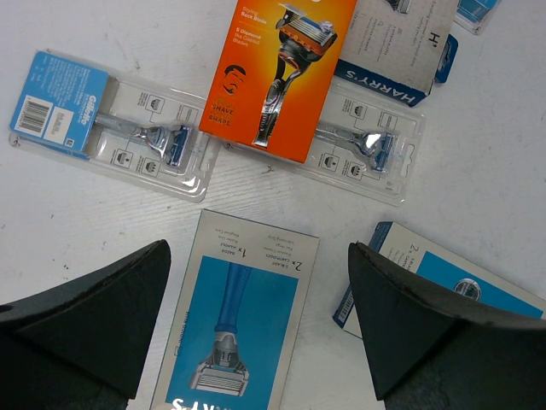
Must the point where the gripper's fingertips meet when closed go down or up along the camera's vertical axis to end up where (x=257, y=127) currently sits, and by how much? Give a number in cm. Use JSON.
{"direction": "up", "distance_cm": 8.8}

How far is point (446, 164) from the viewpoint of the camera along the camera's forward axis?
14.10 inches

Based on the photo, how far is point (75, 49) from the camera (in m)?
0.333

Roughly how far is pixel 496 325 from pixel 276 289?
253 mm

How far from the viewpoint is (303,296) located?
1.004ft

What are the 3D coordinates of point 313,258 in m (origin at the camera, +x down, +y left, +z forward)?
(0.045, -0.039, 0.308)

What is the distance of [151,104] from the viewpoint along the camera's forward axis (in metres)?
0.334

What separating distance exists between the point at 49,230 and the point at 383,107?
0.360 meters

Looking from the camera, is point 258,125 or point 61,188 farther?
point 61,188

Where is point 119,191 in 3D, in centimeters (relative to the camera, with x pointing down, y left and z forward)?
(-1.7, 15.0, 33.0)

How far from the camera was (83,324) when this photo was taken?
8.1 centimetres

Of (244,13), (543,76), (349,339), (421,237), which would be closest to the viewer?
(244,13)

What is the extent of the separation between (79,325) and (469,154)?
0.394 meters

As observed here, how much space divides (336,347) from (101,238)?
258 millimetres

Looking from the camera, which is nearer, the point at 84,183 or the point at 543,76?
the point at 84,183

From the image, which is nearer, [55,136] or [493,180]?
[55,136]

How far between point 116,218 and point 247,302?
153mm

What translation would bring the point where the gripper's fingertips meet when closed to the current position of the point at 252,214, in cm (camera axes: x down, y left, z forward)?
(-1.1, 1.3, 19.0)

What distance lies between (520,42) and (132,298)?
471mm

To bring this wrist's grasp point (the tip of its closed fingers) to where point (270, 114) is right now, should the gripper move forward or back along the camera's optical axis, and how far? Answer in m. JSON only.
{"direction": "forward", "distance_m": 0.146}

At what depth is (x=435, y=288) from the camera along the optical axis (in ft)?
0.304

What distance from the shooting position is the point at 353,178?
34.9 cm

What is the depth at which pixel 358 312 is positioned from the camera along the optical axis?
13.4 cm

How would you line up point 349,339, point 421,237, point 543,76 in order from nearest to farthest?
point 421,237 < point 349,339 < point 543,76

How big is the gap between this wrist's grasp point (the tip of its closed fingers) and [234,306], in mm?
170

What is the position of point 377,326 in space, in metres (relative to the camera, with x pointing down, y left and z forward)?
(0.039, -0.035, 0.110)

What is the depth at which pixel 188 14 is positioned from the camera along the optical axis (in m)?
0.344
